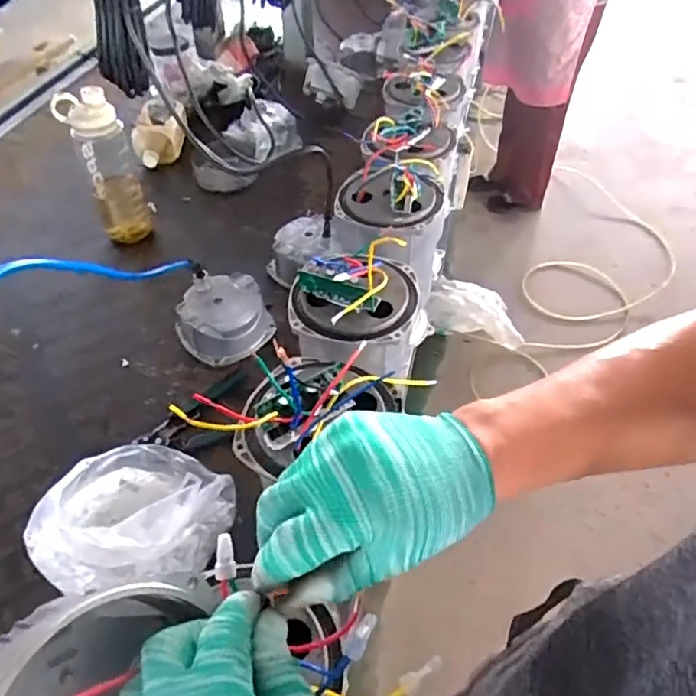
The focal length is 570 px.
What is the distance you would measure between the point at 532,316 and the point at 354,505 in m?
1.87

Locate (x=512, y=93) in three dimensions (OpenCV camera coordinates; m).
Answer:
(0.650, -1.002, 2.245)

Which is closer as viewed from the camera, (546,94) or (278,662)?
(278,662)

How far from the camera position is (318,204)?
3.864 feet

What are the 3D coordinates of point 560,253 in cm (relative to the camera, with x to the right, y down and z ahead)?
(99.6, -44.3, 267.2)

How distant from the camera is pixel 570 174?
2.63 m

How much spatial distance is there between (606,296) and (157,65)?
1733 mm

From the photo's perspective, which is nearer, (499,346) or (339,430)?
(339,430)

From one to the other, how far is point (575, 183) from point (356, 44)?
55.84 inches

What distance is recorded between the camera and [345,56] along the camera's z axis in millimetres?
1478

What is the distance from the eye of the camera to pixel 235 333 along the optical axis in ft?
2.69

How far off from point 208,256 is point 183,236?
2.22 inches

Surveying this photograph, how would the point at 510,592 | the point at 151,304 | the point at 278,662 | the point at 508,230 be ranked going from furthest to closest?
the point at 508,230
the point at 510,592
the point at 151,304
the point at 278,662

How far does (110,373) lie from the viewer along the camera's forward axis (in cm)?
81.4

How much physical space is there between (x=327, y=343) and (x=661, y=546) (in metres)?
1.10

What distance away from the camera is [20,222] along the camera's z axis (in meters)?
1.07

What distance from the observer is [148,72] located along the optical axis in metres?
0.74

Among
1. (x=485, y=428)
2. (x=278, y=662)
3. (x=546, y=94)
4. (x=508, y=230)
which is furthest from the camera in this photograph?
(x=508, y=230)

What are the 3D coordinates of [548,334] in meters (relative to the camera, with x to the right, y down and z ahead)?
(0.711, -0.047, 2.017)

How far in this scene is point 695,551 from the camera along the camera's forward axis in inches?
9.80

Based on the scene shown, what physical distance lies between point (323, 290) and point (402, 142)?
1.050 feet

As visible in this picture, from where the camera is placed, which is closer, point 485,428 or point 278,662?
point 278,662

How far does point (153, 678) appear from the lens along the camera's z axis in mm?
259
